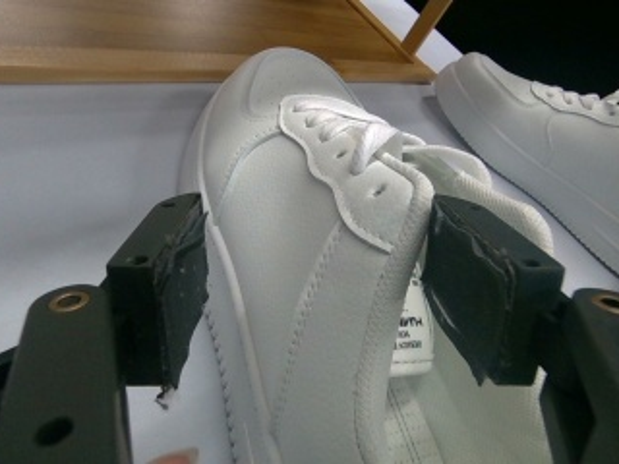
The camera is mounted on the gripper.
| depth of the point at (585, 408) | 0.067 metres |
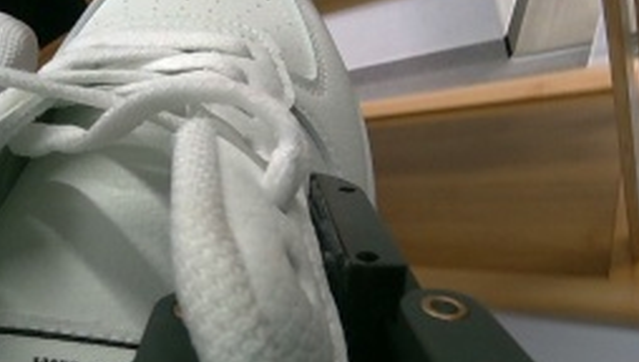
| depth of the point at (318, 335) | 0.068 metres |
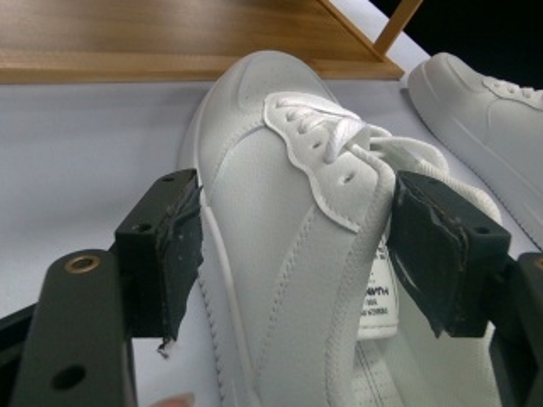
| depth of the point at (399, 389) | 0.158 metres |
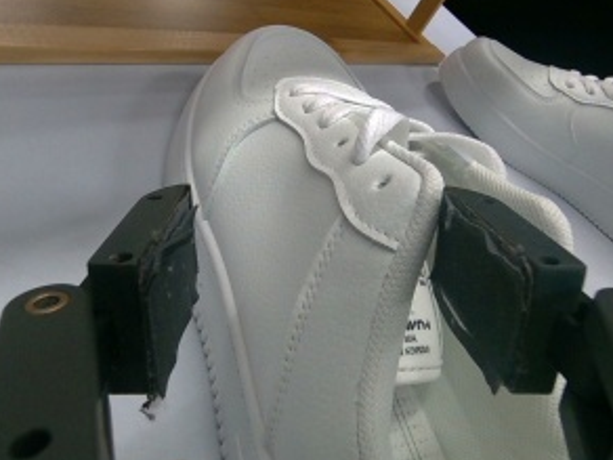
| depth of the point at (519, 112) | 0.372 metres |
